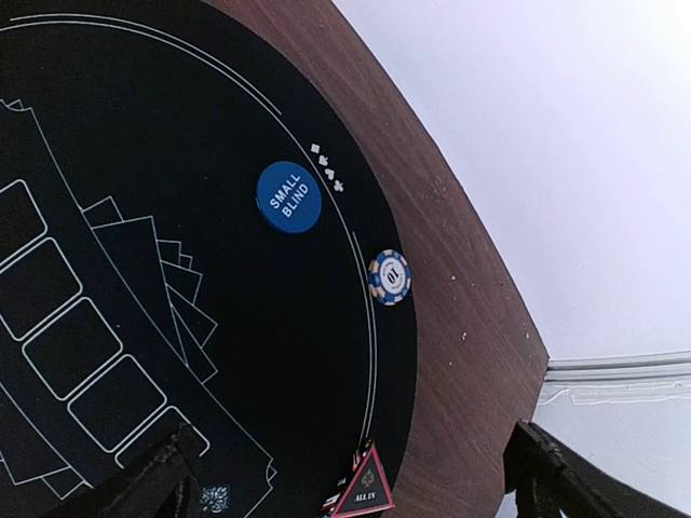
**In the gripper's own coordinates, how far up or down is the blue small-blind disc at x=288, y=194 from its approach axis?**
3.0 centimeters up

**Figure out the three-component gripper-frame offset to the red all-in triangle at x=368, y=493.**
1.1 centimeters to the right, 15.7 centimeters down and 7.4 centimeters forward

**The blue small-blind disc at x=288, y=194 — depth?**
23.2 centimeters

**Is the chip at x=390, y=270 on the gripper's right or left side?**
right

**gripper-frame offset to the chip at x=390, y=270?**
2.8 centimeters to the right, 3.4 centimeters down and 18.7 centimeters forward

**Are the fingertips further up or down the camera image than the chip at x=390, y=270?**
down

